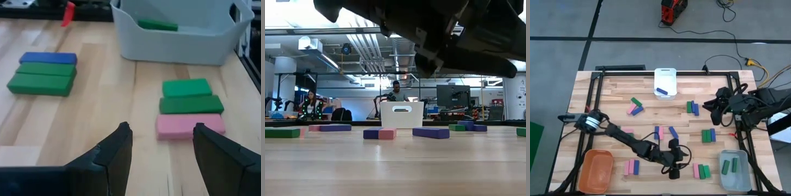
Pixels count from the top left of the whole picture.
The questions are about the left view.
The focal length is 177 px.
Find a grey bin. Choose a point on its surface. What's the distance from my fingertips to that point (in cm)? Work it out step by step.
Where the fingertips would meet: pixel (163, 130), depth ≈ 11.0 cm
Grey bin: pixel (183, 44), depth ≈ 25.4 cm
Forward = object depth − fingertip depth = 25.4 − 11.0 = 14.4 cm
Right of the fingertips ≈ 4.3 cm
Down from the fingertips ≈ -10.0 cm
Distance = √(forward² + right² + down²) = √(14.4² + 4.3² + (-10.0)²) = 18.1 cm
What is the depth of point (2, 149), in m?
0.178
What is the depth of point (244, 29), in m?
0.240
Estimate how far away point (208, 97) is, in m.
0.222
